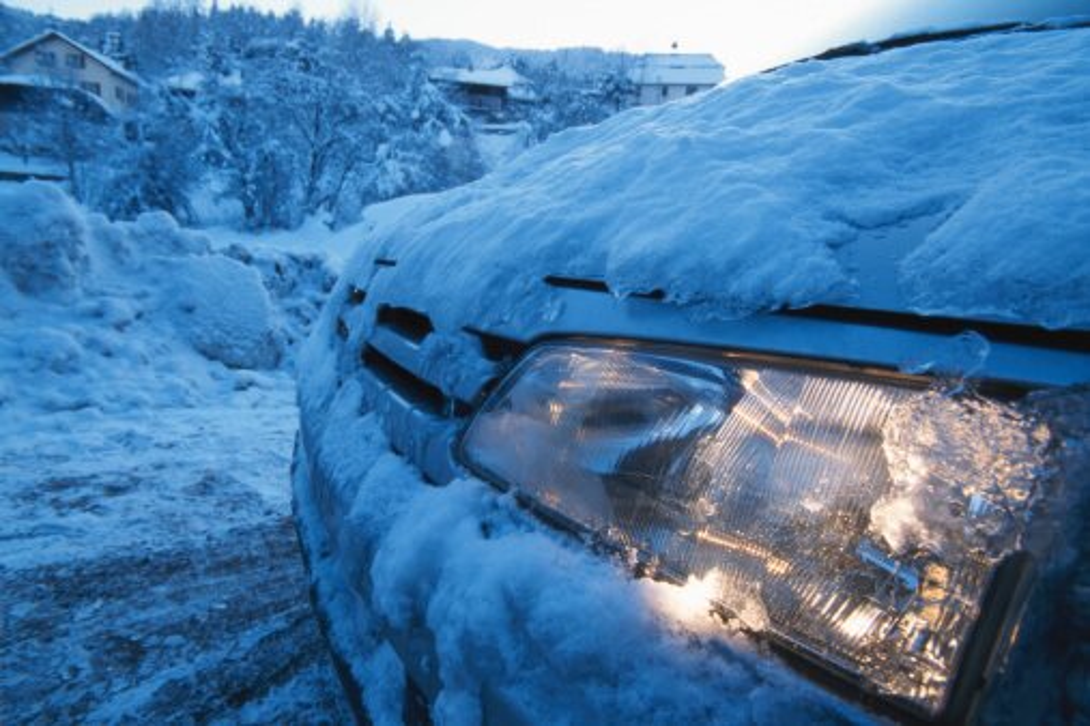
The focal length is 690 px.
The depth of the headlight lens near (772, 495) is 45 cm.
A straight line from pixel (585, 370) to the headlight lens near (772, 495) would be 15 cm long.
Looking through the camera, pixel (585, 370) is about 47 cm away.
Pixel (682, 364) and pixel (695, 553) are 13 cm apart.
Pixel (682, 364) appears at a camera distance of 47 cm.
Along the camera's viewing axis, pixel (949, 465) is 45 cm out.
